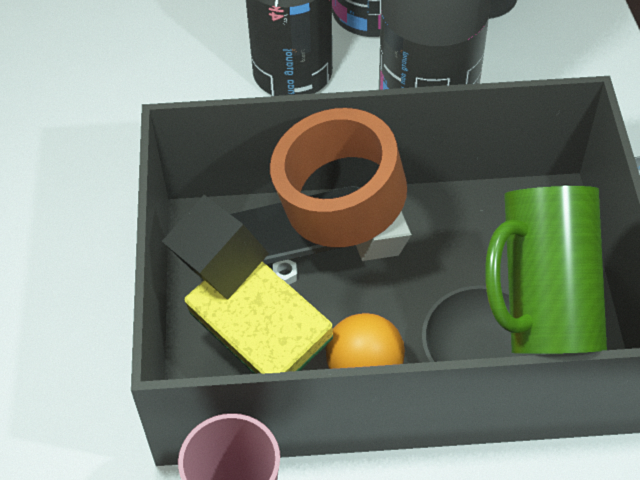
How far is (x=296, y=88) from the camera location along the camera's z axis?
3.443ft

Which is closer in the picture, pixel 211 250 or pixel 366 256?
pixel 211 250

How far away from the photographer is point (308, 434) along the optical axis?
0.824 metres

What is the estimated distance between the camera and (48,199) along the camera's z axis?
3.293 feet

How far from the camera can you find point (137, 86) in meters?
1.082

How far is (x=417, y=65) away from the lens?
0.909m

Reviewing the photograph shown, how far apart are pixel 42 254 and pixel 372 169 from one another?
294mm

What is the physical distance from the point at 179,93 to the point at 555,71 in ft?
1.186

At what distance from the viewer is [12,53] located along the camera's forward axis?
111.2 centimetres

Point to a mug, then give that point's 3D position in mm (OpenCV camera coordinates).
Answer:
(550, 271), at (155, 21, 758)

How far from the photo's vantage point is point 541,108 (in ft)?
3.056

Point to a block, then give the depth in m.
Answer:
(216, 246), 0.812 m

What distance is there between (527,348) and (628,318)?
0.157 meters

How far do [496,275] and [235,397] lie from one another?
196mm

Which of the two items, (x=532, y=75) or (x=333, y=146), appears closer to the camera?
(x=333, y=146)

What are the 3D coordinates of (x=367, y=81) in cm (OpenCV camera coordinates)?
(4.6, -15.2, 108.0)

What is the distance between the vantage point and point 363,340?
0.839 m

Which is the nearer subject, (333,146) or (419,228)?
(333,146)

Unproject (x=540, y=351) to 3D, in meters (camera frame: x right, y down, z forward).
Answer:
(0.149, 0.075, 0.758)
